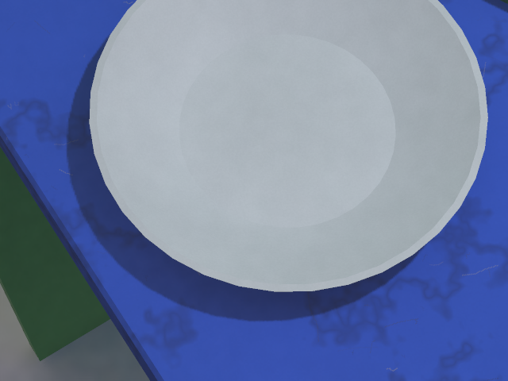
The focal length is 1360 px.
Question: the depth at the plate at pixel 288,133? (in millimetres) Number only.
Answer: 572

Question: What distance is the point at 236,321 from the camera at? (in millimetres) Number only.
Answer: 542

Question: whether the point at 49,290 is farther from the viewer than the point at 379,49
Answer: yes

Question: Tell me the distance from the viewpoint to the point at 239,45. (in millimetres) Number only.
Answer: 590

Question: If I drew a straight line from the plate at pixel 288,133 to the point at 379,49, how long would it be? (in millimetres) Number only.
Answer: 55

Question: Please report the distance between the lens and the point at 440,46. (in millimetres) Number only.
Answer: 572

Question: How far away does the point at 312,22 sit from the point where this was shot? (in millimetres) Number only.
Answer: 592

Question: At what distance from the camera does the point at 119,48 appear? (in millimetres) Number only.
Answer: 568

